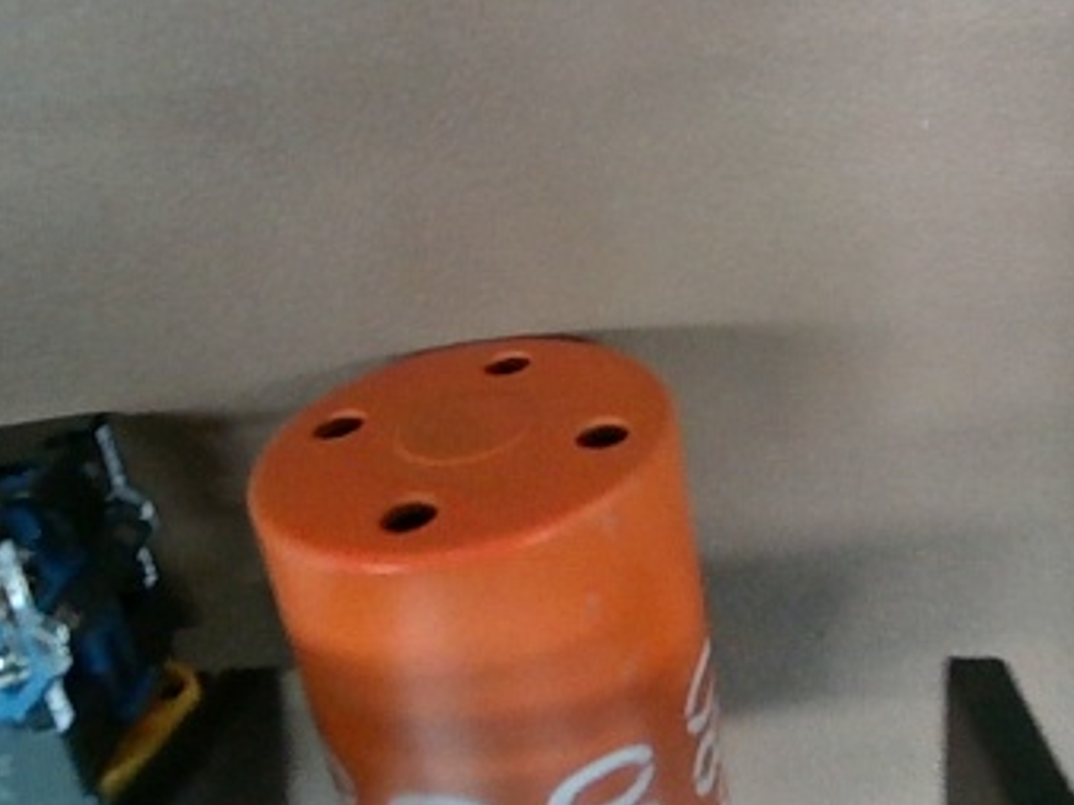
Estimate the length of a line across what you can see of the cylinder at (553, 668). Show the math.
Physical size ≈ 4.2 cm
Endpoints: (311, 704), (709, 646)
Size in pixels = sqrt((709 - 311)^2 + (704 - 646)^2) = 402 px
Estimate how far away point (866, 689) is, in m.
0.176
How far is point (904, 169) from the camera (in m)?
0.146
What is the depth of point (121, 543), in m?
0.146
